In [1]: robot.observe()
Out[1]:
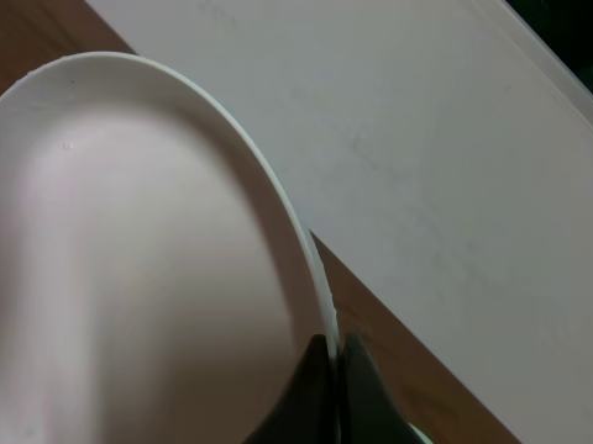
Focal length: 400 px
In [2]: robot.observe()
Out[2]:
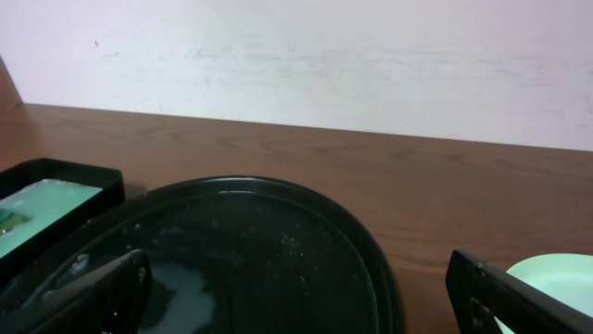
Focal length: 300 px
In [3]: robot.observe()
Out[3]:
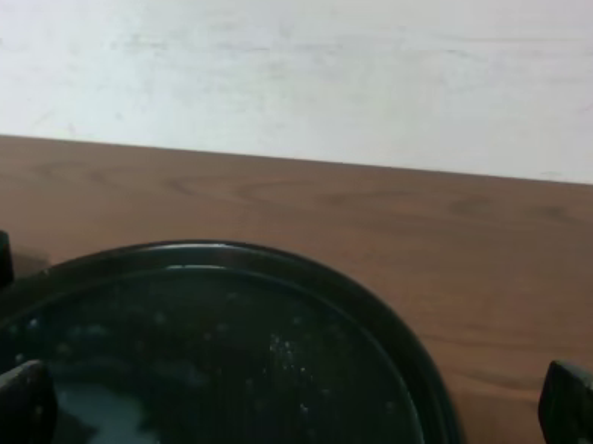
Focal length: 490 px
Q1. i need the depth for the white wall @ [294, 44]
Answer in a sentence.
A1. I'd say 22.7 inches.

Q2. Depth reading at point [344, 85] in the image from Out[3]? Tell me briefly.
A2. About 22.8 inches.

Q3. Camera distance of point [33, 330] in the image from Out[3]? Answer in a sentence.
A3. I'd estimate 14.0 inches.

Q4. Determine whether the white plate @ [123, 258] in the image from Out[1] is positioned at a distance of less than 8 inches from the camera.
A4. Yes

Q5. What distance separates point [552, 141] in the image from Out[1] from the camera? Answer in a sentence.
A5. It's roughly 17.3 inches from the lens.

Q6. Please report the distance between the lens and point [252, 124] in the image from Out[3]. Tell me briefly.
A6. 25.0 inches from the camera.

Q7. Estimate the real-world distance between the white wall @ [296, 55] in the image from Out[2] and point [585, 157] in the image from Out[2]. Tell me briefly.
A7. Roughly 20.2 inches in a straight line.

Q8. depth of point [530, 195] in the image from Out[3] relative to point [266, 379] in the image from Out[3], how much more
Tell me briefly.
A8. Approximately 8.7 inches.

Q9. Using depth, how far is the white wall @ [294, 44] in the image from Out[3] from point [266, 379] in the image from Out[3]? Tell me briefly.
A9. Roughly 16.0 inches.

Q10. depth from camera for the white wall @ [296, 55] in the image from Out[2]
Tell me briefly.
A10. Close to 22.6 inches.

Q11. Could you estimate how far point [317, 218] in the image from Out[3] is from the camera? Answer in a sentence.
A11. I'd say 19.7 inches.

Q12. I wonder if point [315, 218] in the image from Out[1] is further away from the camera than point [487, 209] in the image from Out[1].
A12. Yes

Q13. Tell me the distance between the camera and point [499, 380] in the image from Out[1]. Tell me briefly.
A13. 22.0 inches or so.

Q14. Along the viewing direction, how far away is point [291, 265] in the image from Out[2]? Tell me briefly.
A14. 12.0 inches, roughly.

